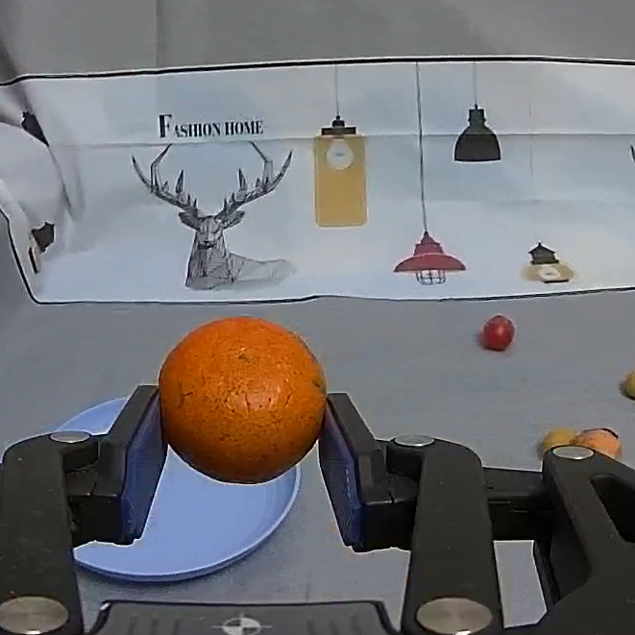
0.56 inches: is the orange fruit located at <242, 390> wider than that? yes
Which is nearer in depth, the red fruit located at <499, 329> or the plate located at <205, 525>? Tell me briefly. It's the plate.
